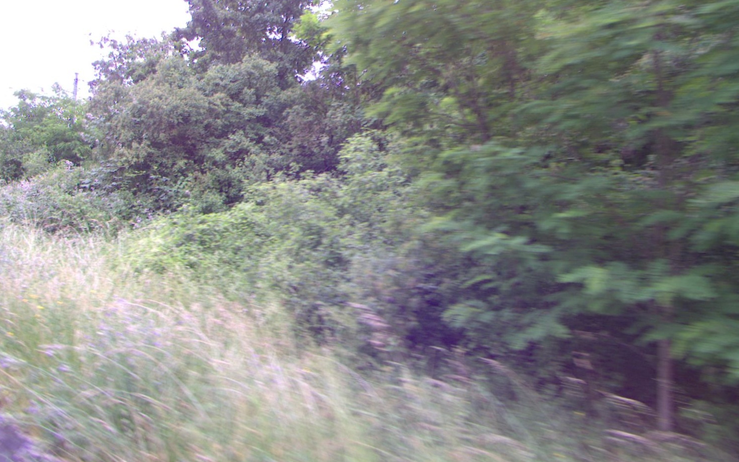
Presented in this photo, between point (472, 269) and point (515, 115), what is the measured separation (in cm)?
178

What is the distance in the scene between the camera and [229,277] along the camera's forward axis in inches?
254

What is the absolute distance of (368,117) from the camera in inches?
191

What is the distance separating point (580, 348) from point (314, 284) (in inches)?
94.6

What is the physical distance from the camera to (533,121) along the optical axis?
388cm

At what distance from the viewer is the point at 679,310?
2.94m

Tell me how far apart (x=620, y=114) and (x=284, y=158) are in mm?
10224

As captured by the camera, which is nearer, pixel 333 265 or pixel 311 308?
pixel 311 308

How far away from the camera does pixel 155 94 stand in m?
11.7

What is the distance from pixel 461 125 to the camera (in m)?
5.52

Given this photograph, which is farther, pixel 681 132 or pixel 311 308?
pixel 311 308

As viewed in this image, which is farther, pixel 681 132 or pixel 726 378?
pixel 726 378

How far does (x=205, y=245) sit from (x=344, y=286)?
2.80 meters

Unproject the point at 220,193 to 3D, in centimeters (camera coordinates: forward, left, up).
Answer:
(1239, 385, 94)

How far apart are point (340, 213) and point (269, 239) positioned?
57.7 inches

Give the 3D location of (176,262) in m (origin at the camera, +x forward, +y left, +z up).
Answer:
(6.20, 2.51, -0.39)

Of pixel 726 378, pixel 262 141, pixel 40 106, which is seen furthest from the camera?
pixel 40 106

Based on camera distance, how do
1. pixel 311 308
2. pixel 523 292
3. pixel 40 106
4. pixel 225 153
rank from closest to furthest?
1. pixel 523 292
2. pixel 311 308
3. pixel 225 153
4. pixel 40 106

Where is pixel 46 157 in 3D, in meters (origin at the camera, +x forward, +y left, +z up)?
(21.57, 14.85, 3.25)

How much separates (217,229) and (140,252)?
3.60ft

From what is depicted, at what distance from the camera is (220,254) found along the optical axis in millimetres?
6792

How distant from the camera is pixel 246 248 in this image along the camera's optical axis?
687cm

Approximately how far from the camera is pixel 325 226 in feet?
19.5
